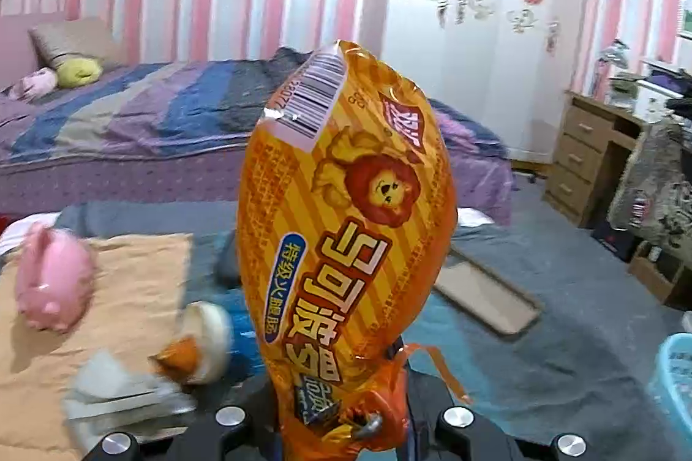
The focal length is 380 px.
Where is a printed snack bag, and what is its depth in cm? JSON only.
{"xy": [348, 213], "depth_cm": 7.8}
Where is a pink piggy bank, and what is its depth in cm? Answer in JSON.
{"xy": [55, 269], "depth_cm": 24.6}
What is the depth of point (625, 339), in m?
1.08
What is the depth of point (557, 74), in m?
2.27
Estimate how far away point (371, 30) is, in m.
2.21
